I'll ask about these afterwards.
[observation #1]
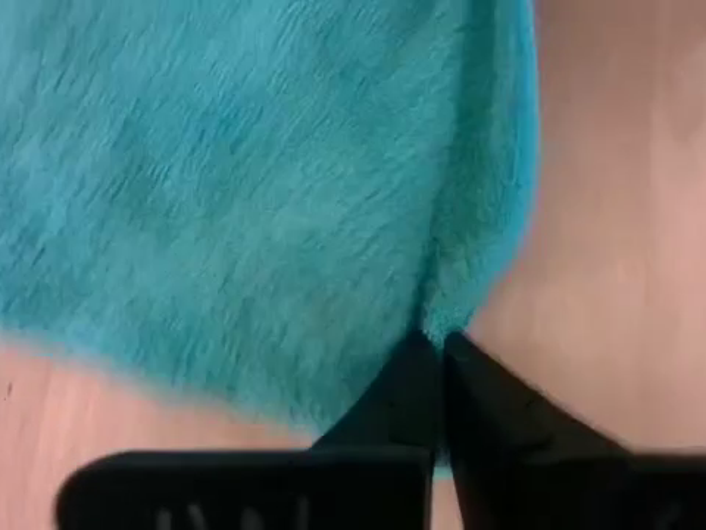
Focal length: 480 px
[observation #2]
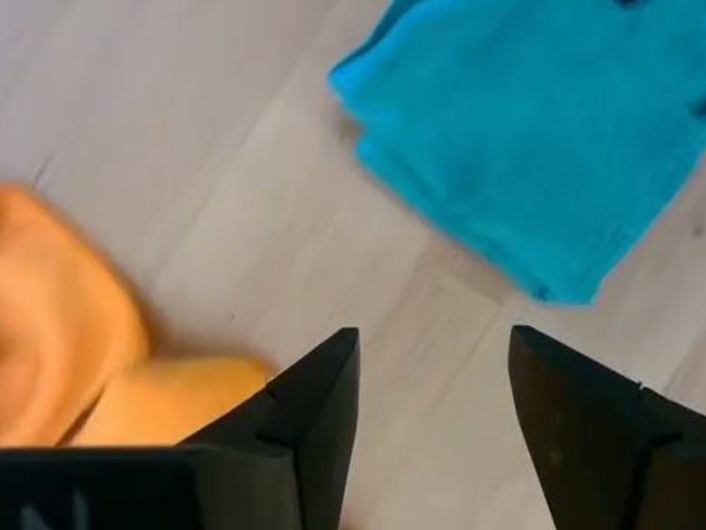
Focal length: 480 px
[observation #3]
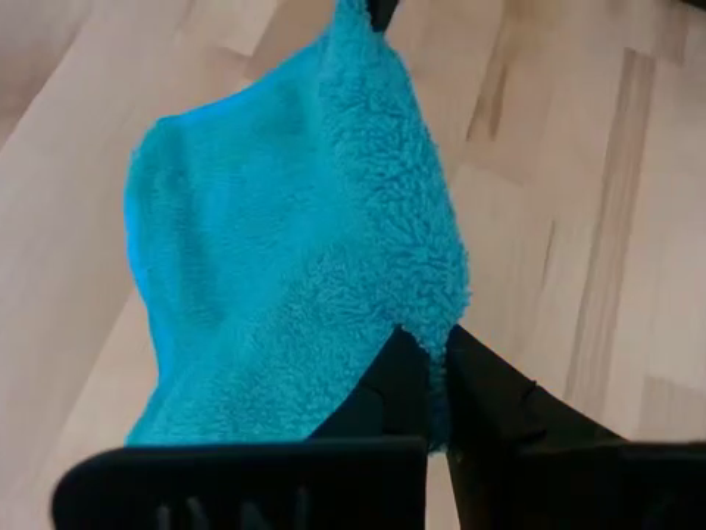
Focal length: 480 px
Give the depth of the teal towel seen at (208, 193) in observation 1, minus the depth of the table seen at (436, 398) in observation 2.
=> -0.108 metres
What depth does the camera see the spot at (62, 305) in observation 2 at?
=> 0.209 metres
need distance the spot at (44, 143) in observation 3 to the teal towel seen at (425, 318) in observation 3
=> 0.253 metres
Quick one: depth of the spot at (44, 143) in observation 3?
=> 0.264 metres
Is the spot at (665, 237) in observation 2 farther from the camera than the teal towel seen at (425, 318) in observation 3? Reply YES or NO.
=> YES
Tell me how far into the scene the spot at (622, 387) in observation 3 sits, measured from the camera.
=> 0.260 metres
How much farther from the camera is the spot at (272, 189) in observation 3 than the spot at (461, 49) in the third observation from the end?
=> 0.066 metres
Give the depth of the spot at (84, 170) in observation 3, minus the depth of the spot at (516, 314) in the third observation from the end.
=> 0.155 metres
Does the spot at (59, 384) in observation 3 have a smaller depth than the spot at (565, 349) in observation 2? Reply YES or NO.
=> NO
